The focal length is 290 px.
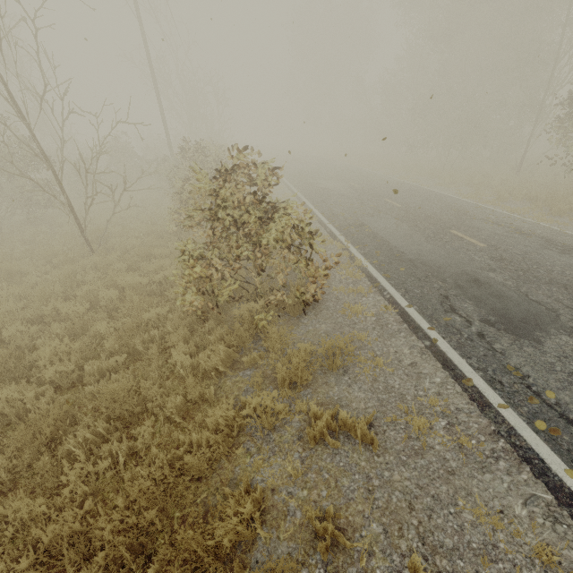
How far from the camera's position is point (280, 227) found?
16.7 feet

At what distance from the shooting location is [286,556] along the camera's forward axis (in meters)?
2.82

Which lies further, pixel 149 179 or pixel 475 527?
pixel 149 179

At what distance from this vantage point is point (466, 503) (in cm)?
312

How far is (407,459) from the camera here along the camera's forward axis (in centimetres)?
355

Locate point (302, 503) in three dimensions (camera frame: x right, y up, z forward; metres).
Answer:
(0.17, -2.42, 3.20)

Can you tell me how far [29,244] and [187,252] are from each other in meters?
11.2

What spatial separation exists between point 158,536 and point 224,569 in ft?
2.92

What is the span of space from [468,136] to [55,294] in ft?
85.1

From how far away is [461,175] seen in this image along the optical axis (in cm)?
1886

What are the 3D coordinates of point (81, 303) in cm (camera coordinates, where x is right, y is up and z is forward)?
(-502, -43, 704)

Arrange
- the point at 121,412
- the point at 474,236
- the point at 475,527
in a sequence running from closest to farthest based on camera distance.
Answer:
the point at 475,527 → the point at 121,412 → the point at 474,236

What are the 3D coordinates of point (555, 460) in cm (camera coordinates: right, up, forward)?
(310, -201, 330)

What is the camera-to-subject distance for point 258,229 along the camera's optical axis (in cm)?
549

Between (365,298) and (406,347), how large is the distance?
5.80 feet

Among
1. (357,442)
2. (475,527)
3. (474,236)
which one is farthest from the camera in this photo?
(474,236)

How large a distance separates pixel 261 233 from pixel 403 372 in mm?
3420

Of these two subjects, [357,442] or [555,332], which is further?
[555,332]

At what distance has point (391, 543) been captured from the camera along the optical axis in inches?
112

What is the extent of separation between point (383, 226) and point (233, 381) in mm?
8161

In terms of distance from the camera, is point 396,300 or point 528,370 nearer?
point 528,370
